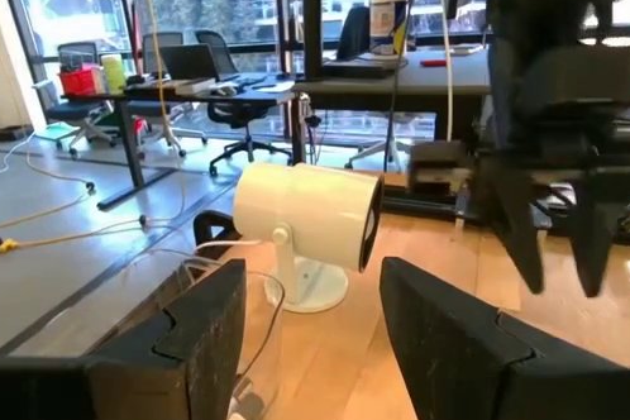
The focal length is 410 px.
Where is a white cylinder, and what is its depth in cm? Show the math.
Location: (323, 200)
Opposite edges: (298, 253), (314, 166)
Size in pixels = √((314 - 298)² + (253 - 166)²) = 88 px
Actual size ≈ 9.7 cm
Distance from the camera = focal length · actual size / size in pixels = 410 · 9.7 / 88 = 45.2 cm
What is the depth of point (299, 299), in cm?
48.2
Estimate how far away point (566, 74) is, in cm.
22.9
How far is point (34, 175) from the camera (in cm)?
349.2
